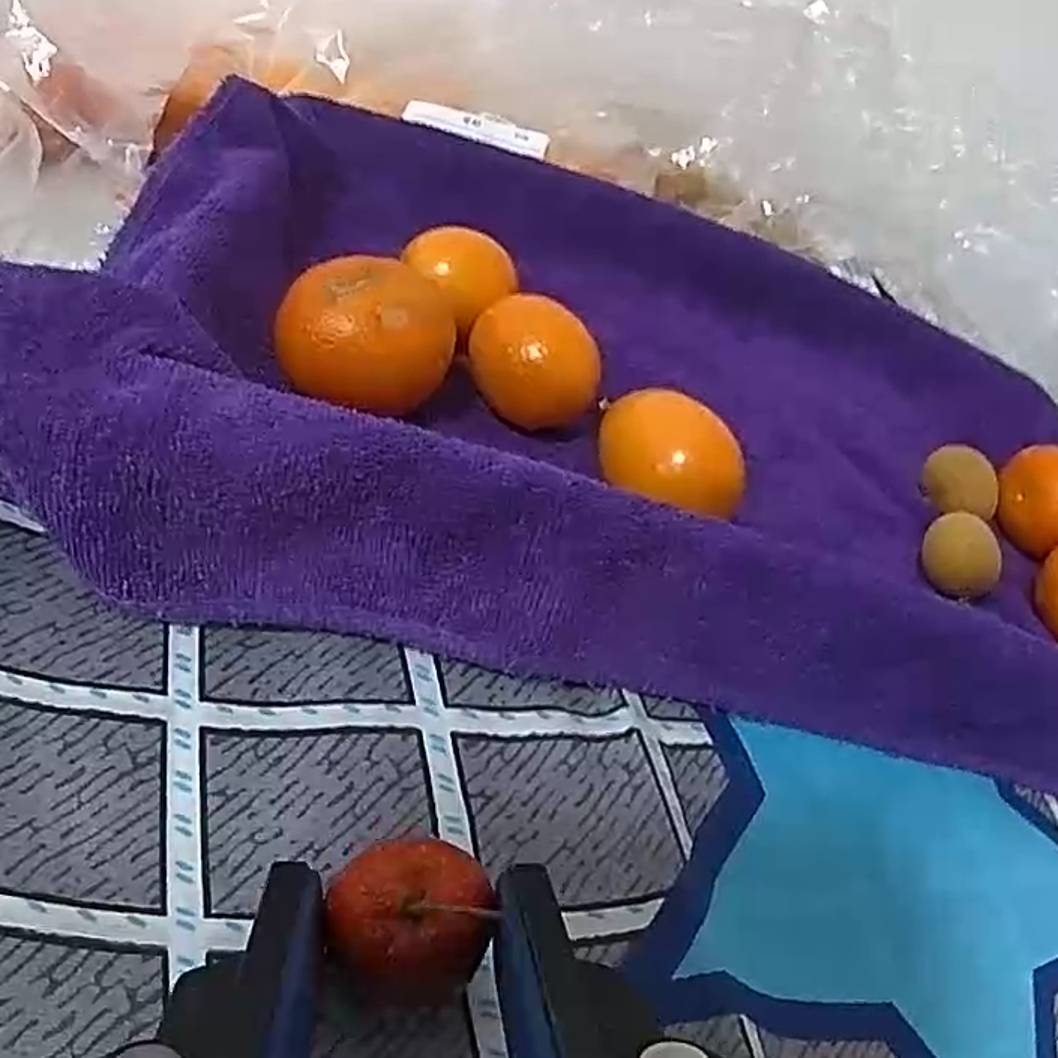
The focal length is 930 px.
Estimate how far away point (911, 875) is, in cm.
16.7
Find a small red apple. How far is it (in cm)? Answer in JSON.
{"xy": [407, 925], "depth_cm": 11.1}
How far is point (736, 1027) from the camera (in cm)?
13.2
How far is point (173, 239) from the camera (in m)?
0.180
